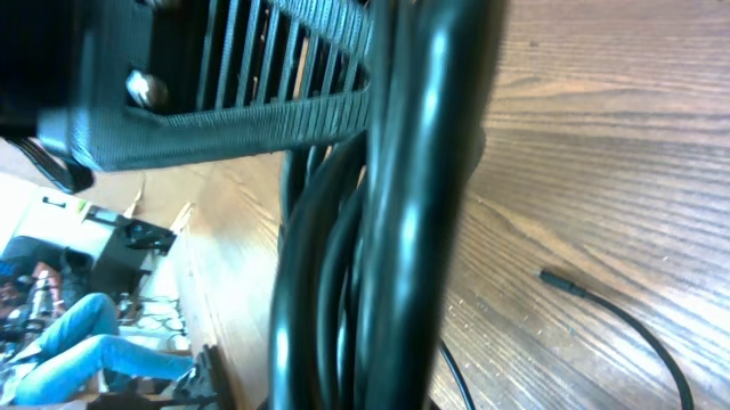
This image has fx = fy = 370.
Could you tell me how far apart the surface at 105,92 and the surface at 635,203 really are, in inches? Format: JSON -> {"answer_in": 11.3}
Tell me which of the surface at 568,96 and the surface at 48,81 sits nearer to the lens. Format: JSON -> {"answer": "surface at 48,81"}
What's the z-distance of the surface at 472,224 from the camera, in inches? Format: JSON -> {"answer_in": 12.6}
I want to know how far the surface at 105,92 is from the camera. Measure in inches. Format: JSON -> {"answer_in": 3.0}
